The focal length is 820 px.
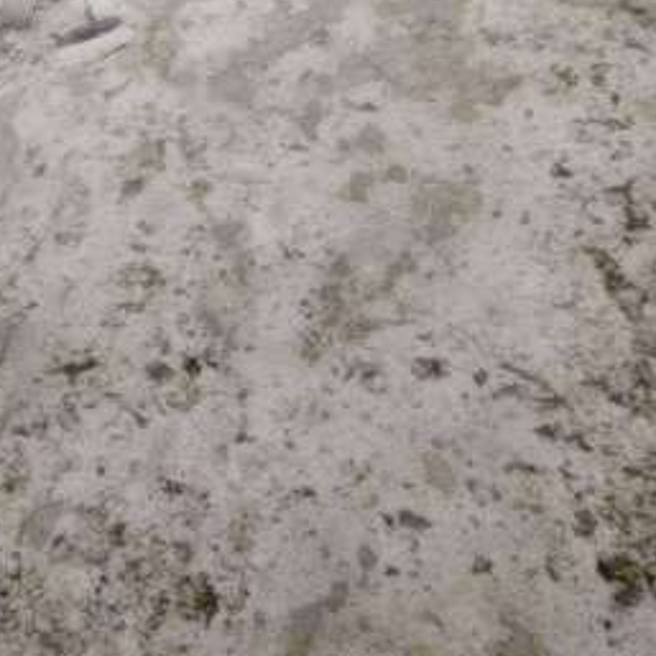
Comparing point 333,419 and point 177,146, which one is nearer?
point 333,419

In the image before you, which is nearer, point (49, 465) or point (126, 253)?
point (49, 465)

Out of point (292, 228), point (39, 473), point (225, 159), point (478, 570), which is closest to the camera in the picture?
point (478, 570)

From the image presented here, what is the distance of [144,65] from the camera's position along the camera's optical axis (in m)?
2.38

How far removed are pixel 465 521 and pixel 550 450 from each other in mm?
194

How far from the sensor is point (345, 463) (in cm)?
159

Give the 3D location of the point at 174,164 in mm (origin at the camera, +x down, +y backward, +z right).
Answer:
(-444, -2121, -415)

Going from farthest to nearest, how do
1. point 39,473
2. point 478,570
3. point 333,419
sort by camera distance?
point 39,473, point 333,419, point 478,570

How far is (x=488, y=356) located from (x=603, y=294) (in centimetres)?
25

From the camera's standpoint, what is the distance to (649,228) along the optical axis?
1.68 meters

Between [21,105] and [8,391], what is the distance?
1041 mm

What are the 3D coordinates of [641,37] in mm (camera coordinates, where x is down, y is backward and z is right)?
(-695, -1933, 732)

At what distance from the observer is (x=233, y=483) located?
1.63 meters

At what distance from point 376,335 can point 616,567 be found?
0.59m

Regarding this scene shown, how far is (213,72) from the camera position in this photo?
2275 mm

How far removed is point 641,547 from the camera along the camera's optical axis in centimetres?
141

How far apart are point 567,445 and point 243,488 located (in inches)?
23.5

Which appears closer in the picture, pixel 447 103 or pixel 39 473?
pixel 39 473

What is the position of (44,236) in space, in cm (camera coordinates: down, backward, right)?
(-25, -211, -76)

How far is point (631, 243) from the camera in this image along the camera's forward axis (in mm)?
1673

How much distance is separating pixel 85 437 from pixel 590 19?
1556mm

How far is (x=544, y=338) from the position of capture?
5.31 feet

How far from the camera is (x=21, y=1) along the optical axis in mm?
2638
